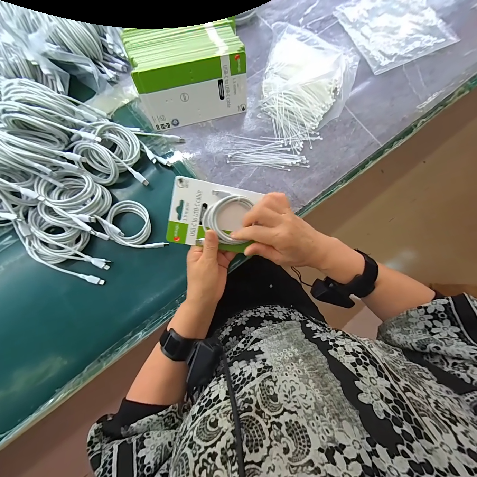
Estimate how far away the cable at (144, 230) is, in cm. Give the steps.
Edge pixels: (120, 201), (152, 248)
Actual size ≈ 10.1 cm
Apparent size = √((152 − 120)² + (248 − 201)²) = 57 px
Focal length ≈ 210 px
Depth = focal length × actual size ÷ apparent size = 210 × 10.1 ÷ 57 = 37.2 cm
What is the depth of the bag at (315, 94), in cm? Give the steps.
Edge pixels: (319, 36), (285, 142)
Actual size ≈ 22.4 cm
Apparent size = √((319 − 285)² + (142 − 36)²) = 111 px
Depth = focal length × actual size ÷ apparent size = 210 × 22.4 ÷ 111 = 42.4 cm
